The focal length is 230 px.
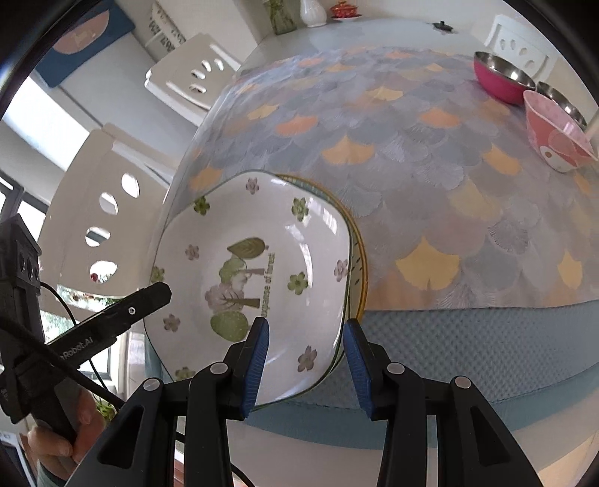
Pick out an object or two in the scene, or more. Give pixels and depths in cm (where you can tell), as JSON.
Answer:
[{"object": "fan-patterned cloth", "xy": [411, 149], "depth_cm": 20.5}, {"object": "pink patterned bowl", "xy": [558, 138]}, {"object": "magenta steel bowl", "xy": [498, 80]}, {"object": "blue mat", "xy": [467, 344], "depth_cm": 13.9}]

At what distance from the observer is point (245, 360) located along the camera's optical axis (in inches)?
3.15

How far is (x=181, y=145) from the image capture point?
0.934 metres

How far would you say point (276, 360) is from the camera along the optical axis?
0.143 m

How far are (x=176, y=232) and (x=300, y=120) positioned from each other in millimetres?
215

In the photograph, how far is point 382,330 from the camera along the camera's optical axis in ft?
0.542

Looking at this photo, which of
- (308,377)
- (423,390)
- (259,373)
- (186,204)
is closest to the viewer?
(423,390)

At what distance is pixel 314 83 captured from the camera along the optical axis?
0.299 meters

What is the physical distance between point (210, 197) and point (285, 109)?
0.205 meters

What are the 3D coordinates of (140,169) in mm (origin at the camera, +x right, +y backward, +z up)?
(-321, -347, 193)

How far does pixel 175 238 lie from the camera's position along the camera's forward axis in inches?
7.74

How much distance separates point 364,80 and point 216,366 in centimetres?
40.9

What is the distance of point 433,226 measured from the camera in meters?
0.175

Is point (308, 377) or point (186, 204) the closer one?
point (308, 377)

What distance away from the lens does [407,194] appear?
0.192m

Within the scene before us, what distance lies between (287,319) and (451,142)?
256 mm

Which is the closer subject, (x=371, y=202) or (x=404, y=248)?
(x=404, y=248)

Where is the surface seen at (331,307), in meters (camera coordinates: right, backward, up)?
(0.018, -0.136, -0.025)
